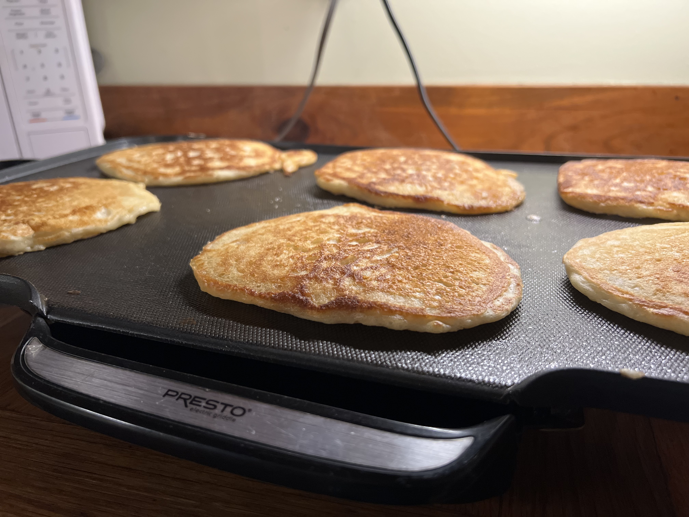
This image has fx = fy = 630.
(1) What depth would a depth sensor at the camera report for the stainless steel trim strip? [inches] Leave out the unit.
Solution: 8.0
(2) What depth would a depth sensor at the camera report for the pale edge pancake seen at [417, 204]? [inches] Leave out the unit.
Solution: 14.0
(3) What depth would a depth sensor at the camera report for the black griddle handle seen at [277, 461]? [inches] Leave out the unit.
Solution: 7.5
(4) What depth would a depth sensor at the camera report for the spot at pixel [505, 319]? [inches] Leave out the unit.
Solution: 9.6
